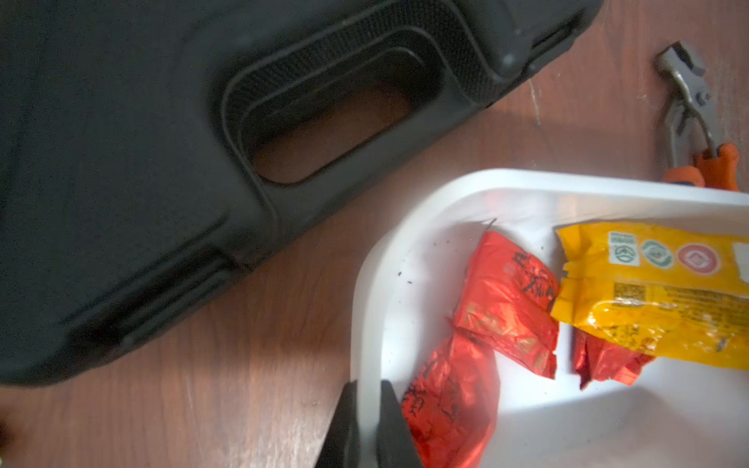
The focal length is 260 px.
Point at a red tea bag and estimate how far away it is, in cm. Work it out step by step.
Position in the image: (511, 288)
Edges: (493, 347), (543, 264)
Size in the image = sqrt((543 - 493)^2 + (347 - 264)^2) = 97 px
Real size: about 5.2 cm
Distance = focal length * real size / size in the image = 260 * 5.2 / 97 = 13.9 cm
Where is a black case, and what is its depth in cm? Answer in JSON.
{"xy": [146, 93], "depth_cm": 6.4}
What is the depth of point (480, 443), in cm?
11.2
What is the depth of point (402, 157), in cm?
10.3
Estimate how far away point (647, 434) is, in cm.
17.6
